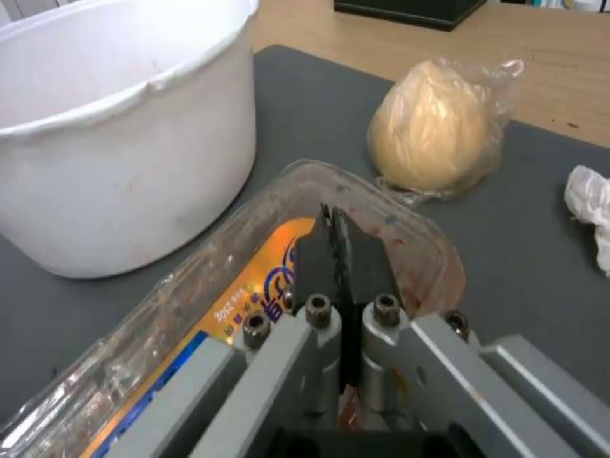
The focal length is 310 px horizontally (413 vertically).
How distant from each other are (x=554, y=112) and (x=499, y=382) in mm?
294

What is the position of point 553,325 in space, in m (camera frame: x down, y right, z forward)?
(0.038, 0.129, 0.158)

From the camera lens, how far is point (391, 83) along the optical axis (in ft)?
1.088

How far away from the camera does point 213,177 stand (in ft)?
0.679

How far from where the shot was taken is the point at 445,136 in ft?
0.650

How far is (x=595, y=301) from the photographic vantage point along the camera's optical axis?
0.534 ft

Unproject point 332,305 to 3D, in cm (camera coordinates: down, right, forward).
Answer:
(1.9, 0.9, 9.8)

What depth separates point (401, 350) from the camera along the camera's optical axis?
0.080 meters

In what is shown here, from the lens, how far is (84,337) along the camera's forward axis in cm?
19.1

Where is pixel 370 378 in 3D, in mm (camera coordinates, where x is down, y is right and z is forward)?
(33, 19, 91)

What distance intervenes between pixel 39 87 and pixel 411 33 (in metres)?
0.421

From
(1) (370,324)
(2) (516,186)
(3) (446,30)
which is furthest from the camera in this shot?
(3) (446,30)

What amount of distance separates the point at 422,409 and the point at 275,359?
3.7cm

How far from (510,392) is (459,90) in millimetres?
173

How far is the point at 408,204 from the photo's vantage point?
0.699ft

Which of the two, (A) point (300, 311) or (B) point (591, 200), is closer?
(A) point (300, 311)

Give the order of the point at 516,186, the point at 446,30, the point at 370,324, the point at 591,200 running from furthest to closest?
the point at 446,30 > the point at 516,186 > the point at 591,200 > the point at 370,324

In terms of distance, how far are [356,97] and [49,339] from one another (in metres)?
0.296

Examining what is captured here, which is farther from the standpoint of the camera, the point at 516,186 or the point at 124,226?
the point at 516,186

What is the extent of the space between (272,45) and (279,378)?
17.14 inches

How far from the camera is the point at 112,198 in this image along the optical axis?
0.167 metres

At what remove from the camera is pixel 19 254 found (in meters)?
0.245
